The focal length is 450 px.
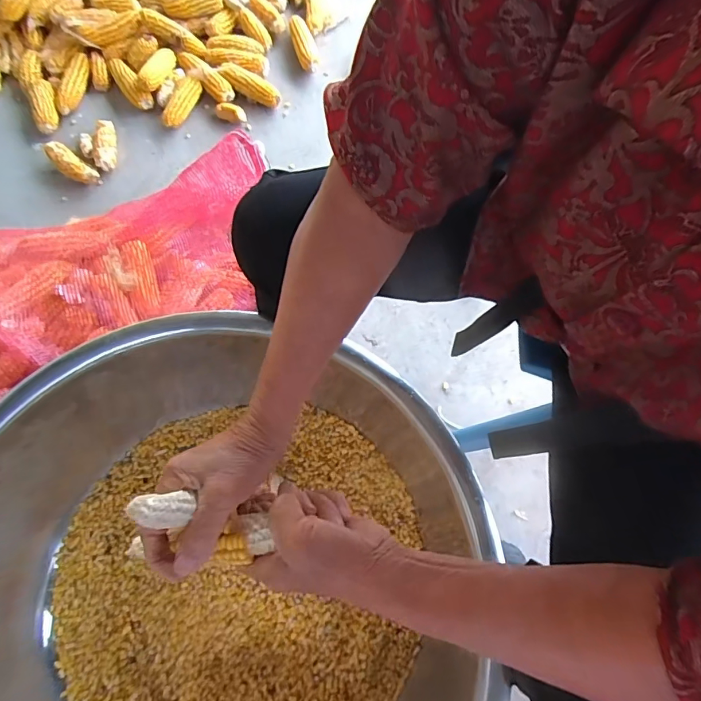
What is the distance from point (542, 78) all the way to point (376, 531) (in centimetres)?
29.6

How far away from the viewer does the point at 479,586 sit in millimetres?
292

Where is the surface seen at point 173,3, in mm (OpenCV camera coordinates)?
(-416, -814, 1060)

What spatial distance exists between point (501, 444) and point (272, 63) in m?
1.030

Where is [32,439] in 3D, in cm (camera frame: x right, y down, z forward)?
(-44.6, 12.5, 63.3)

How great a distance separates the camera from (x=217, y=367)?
0.746 meters

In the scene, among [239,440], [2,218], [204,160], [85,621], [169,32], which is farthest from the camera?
[169,32]

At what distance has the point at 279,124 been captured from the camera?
3.372 ft

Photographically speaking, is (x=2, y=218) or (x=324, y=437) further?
(x=2, y=218)

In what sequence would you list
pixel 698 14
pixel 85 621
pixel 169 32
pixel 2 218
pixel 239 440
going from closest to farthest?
pixel 698 14
pixel 239 440
pixel 85 621
pixel 2 218
pixel 169 32

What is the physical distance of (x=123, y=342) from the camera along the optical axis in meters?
0.633

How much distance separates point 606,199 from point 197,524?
31.6 cm

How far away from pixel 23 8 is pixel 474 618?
1417 mm

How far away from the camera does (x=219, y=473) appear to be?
327mm

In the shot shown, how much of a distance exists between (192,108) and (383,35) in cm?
89.5

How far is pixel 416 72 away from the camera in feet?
0.778

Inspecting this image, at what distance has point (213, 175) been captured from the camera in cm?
80.1

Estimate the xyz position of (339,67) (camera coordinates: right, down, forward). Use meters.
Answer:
(-0.026, -0.689, 1.098)

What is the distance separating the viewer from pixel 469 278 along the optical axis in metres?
0.441

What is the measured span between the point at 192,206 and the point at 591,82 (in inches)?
30.62

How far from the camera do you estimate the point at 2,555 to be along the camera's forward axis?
25.43 inches

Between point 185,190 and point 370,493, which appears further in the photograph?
point 185,190

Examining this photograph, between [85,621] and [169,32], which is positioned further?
[169,32]
